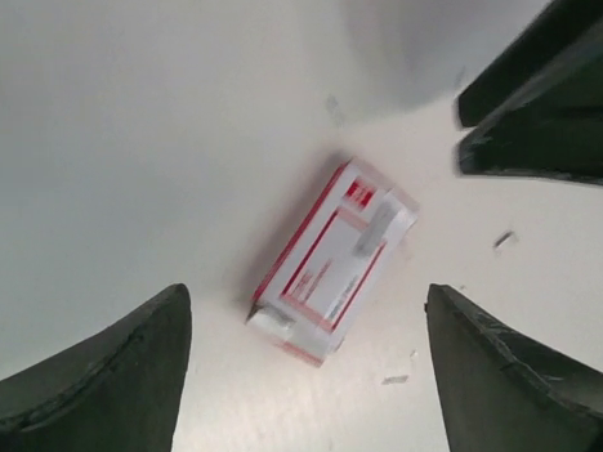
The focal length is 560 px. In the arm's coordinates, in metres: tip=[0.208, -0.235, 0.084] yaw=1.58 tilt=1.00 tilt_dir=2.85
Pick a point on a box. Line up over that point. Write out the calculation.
Box: at (317, 283)
Going straight down, the gripper lands at: (228, 287)
Error right in the picture ≈ 0.030 m
Error up in the picture ≈ 0.002 m
Picture right, in the arm's axes = (cos(yaw), sin(yaw)) = (cos(1.58), sin(1.58)) = (-0.009, 1.000)
Picture up, in the arm's axes = (-sin(yaw), cos(yaw)) = (-1.000, -0.009)
Move = error right × picture right + error up × picture up = 0.030 × (-0.009, 1.000) + 0.002 × (-1.000, -0.009) = (-0.002, 0.030) m
Goal = tip + move = (0.208, -0.235) + (-0.002, 0.030) = (0.206, -0.205) m
Distance to move = √((-0.002)² + 0.030²) = 0.030 m
Lined up before moving (within 0.02 m)? 0.030 ≥ 0.02, so no
